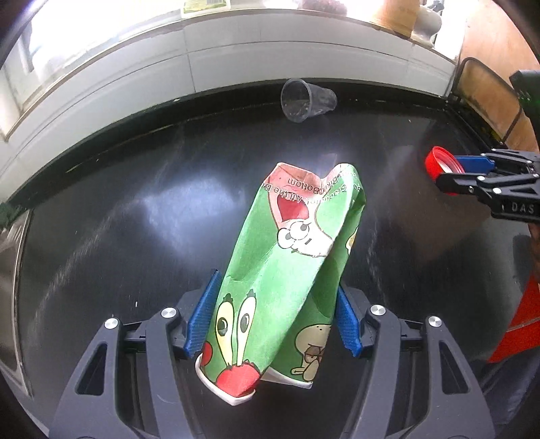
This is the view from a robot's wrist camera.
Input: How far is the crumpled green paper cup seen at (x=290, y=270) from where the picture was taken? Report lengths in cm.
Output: 8.7
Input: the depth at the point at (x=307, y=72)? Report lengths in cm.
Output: 29.1
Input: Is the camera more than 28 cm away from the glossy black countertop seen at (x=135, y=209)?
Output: nope
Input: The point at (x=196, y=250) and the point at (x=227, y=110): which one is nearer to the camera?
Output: point at (x=196, y=250)
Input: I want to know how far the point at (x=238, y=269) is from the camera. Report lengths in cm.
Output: 10.0
